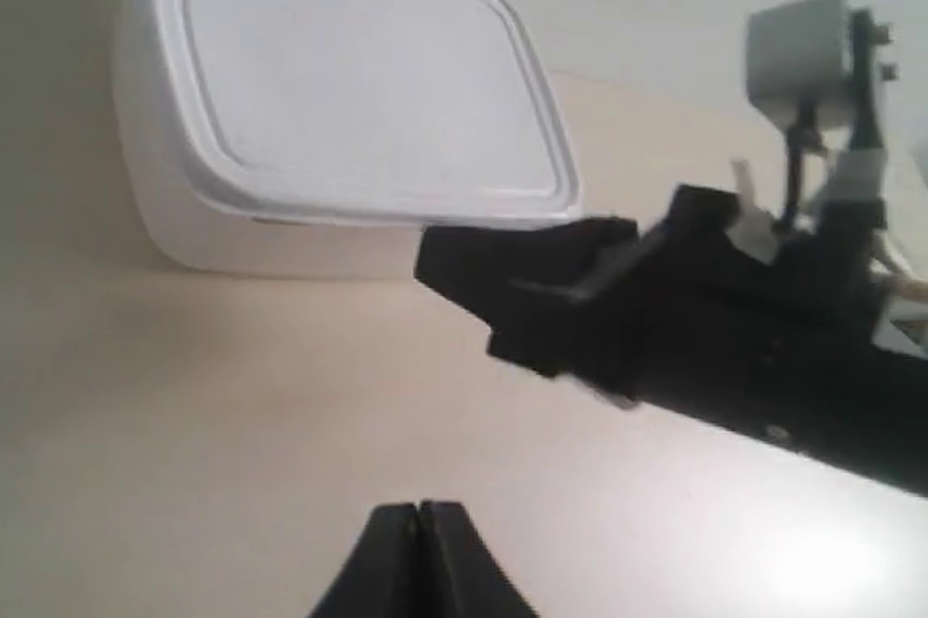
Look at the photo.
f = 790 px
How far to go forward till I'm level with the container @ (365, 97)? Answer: 0.221 m
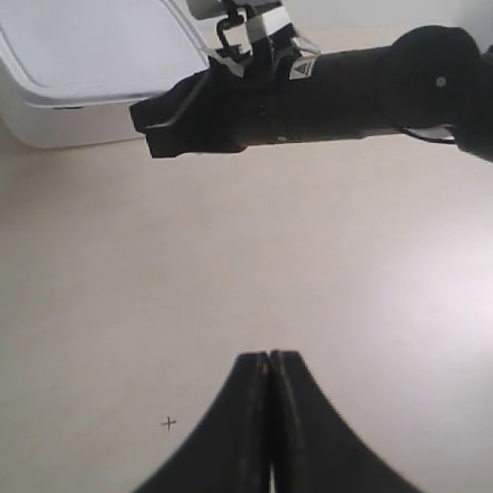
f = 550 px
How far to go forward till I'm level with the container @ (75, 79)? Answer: 0.350 m
